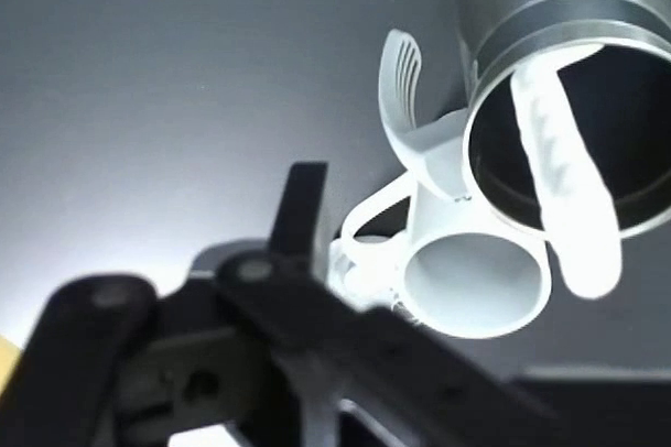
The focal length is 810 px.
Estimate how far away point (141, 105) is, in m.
0.564
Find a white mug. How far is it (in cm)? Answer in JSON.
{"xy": [461, 270], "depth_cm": 49.4}
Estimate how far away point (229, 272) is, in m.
0.114
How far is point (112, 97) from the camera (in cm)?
56.1
